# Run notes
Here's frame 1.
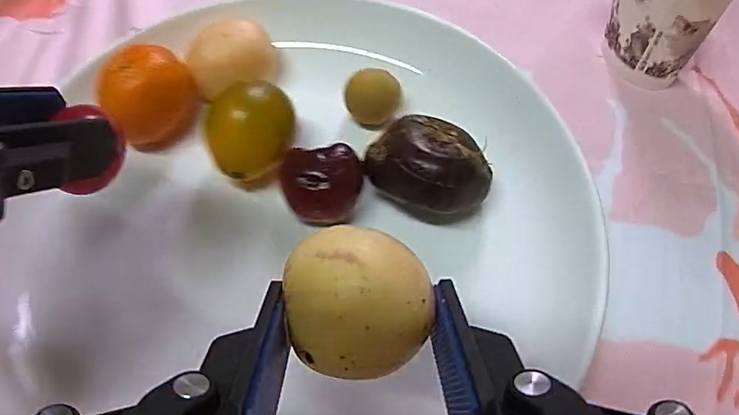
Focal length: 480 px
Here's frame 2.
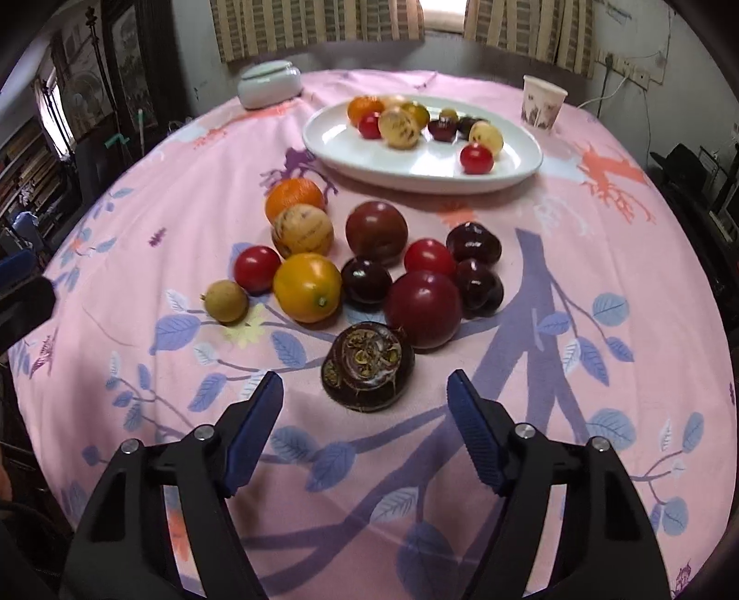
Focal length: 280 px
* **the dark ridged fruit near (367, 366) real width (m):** 0.038
